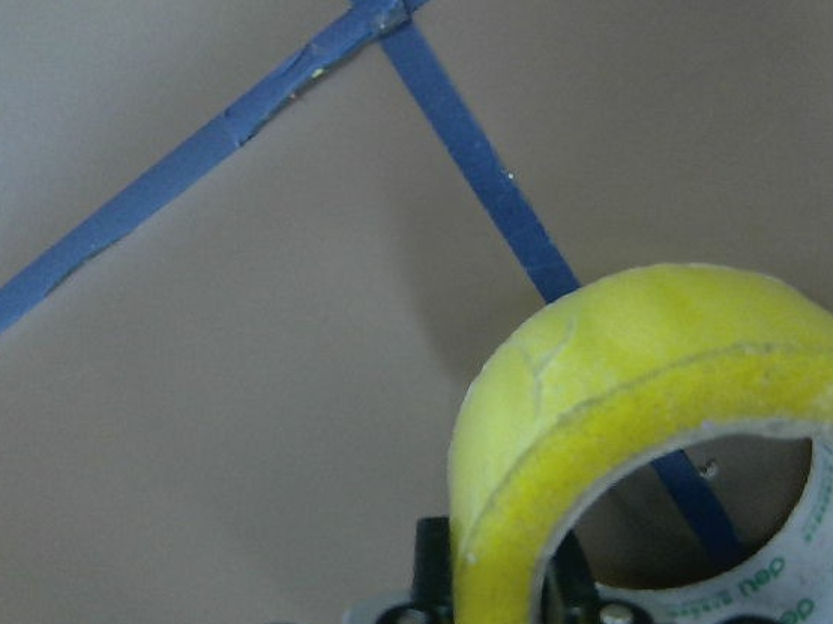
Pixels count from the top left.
Which side would I find the tape located at (659, 359) on relative to my fingers, left or right?
1) left
2) right
Answer: 2
For the gripper to line up with the tape located at (659, 359), what vertical move in the gripper's frame is needed?
1) 2.1 in down
2) 2.1 in up
Answer: 2
